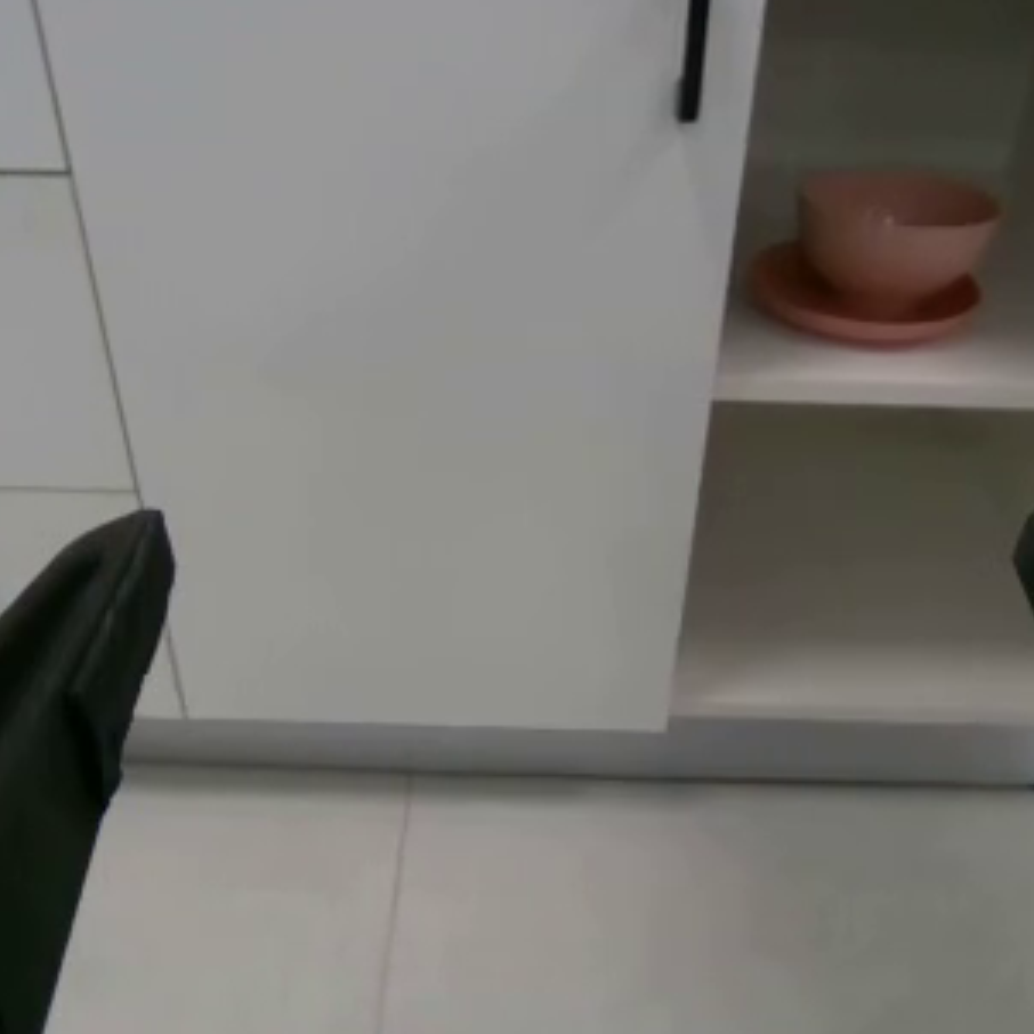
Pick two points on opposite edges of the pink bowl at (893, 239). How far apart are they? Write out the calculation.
Physical span ≈ 12.7 cm
Edge pixels: (802, 239), (987, 239)
Apparent span = 987 - 802 = 185 px
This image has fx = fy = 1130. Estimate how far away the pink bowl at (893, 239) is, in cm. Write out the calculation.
Depth = focal length · physical span / apparent span = 1130 · 12.7 / 185 = 77.6 cm
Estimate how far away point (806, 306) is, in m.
0.81
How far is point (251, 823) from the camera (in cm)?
95.8
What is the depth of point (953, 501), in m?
1.11
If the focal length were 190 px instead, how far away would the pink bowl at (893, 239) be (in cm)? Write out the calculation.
Depth = focal length · physical span / apparent span = 190 · 12.7 / 185 = 13.0 cm
